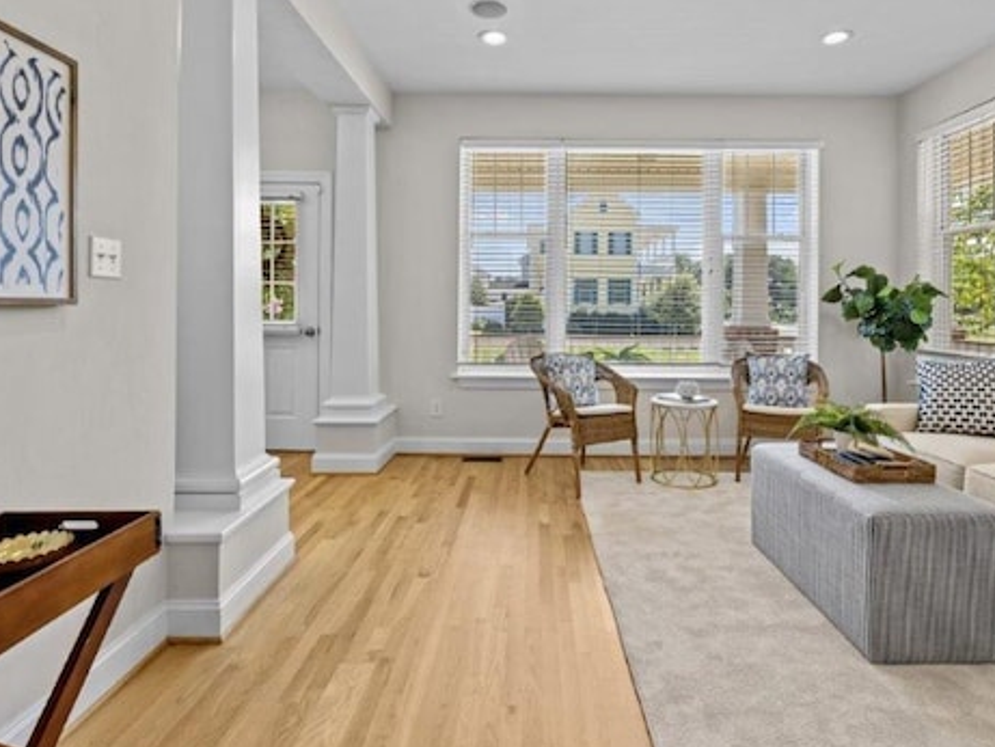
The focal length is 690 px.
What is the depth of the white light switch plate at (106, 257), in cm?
194.9
